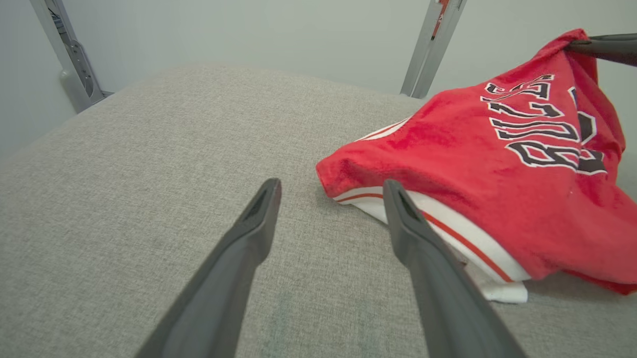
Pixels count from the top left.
Is point (x=589, y=207) at a shallower depth than point (x=566, y=203)? -> No.
Is point (x=521, y=261) at a shallower depth than point (x=294, y=49)? -> Yes.
Is point (x=377, y=275) at a shallower depth than point (x=425, y=285)? -> No.
From where this photo was taken, how far away is point (x=77, y=231) in millimetres? Roughly is fine. -> 177mm.
